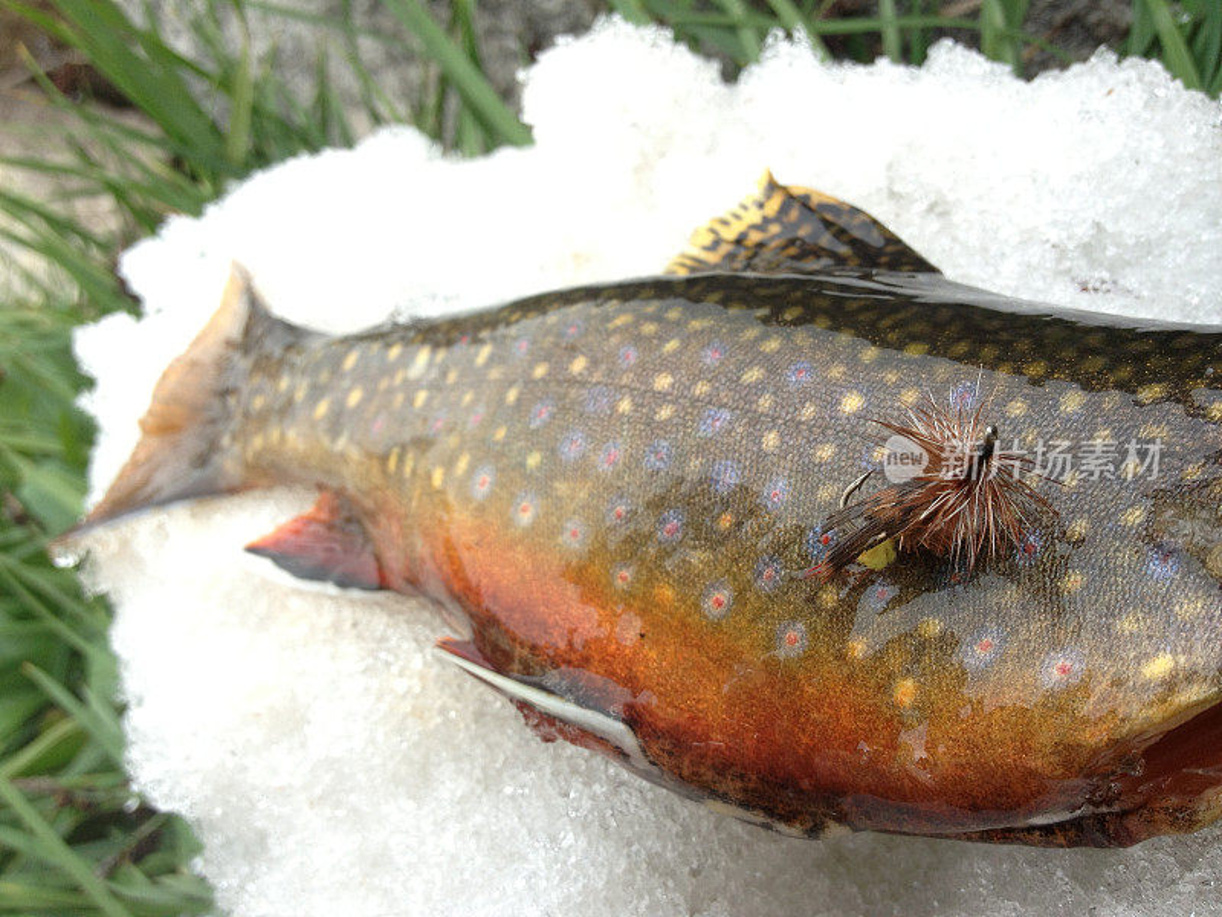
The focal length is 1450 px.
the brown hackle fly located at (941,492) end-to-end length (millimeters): 28
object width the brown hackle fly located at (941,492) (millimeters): 19
